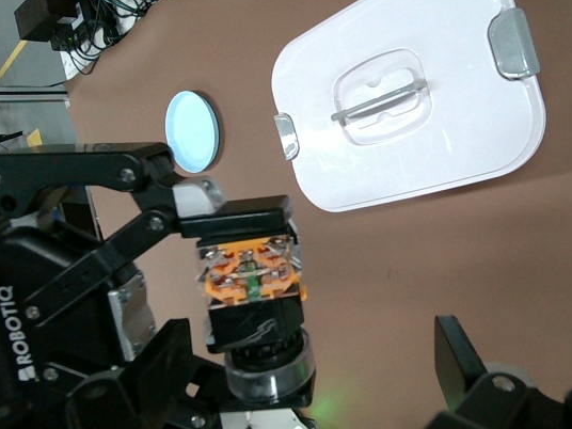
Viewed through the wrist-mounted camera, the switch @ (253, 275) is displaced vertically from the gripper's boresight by 3 centimetres up.
